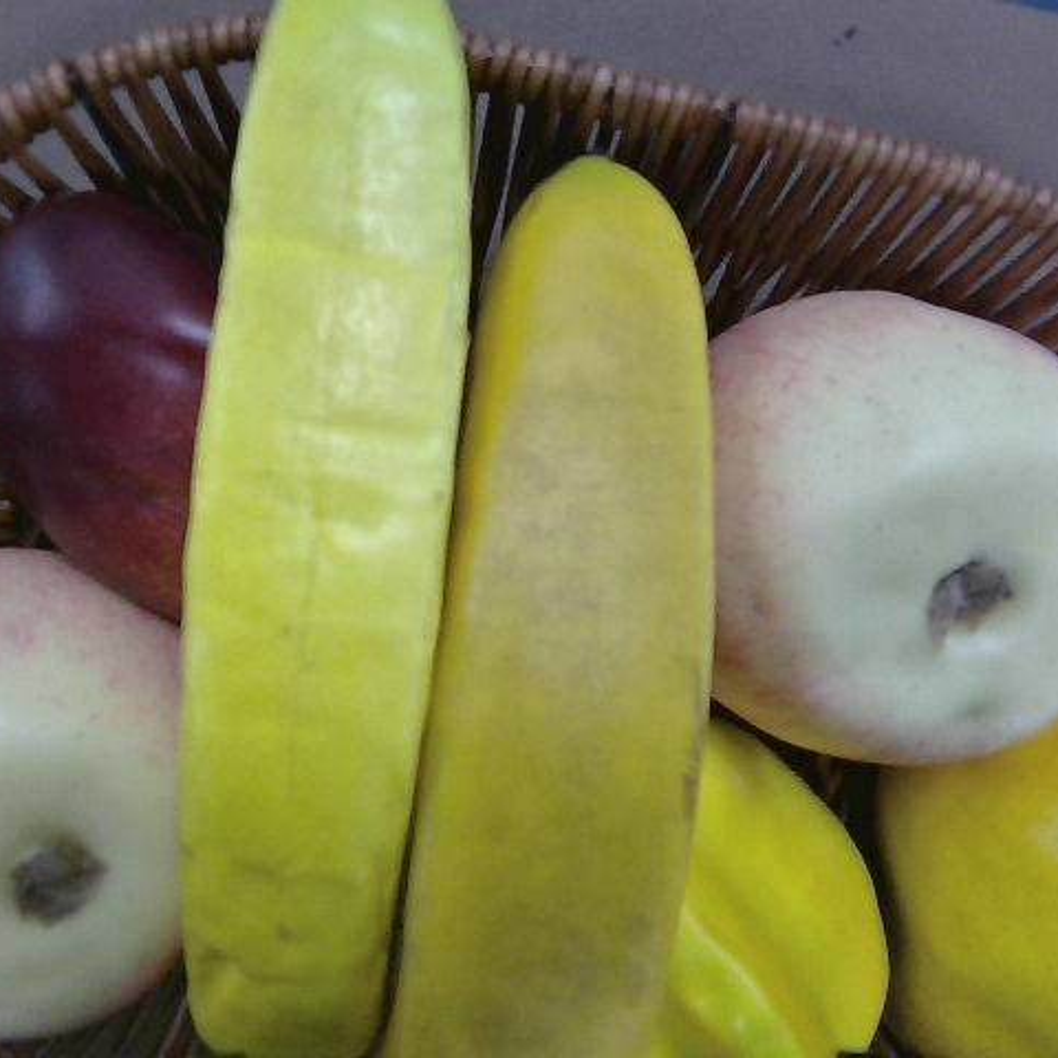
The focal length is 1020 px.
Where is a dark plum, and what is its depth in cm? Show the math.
Pixel: (89, 309)
Edges: (60, 549), (102, 193)
Size in pixels = sqrt((102 - 60)^2 + (549 - 193)^2) = 358 px
Physical size: about 5.9 cm
Depth = focal length * physical size / size in pixels = 1020 * 5.9 / 358 = 16.8 cm
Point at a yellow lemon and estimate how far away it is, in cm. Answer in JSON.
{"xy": [1015, 847], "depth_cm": 17.1}
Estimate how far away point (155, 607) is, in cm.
17.0
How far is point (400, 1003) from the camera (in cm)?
14.1
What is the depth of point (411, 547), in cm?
12.9
